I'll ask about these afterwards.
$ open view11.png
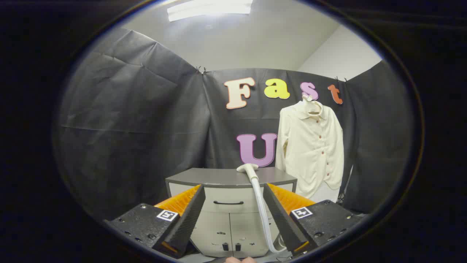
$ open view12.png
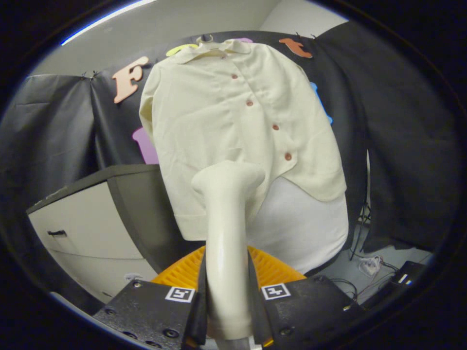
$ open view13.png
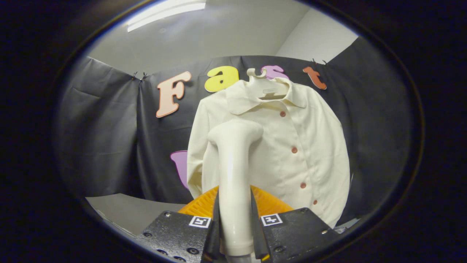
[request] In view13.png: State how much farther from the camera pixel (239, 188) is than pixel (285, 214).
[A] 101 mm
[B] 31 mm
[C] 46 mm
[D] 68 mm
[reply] C
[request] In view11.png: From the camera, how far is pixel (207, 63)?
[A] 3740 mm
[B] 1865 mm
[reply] B
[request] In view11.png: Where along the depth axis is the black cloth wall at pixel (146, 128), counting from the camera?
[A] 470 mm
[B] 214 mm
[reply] A
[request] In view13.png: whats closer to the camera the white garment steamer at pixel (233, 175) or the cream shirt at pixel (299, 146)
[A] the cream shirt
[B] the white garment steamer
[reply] B
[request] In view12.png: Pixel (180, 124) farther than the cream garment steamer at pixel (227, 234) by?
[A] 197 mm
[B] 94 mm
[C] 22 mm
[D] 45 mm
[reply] A
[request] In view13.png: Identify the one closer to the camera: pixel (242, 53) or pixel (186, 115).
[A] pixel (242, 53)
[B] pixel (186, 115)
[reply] B
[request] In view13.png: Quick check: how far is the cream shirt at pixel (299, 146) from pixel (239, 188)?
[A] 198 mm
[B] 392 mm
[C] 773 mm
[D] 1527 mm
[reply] A
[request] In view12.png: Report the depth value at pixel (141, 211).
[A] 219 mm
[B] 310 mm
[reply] A
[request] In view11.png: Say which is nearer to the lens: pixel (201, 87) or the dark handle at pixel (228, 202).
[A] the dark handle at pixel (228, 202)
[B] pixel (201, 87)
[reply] A
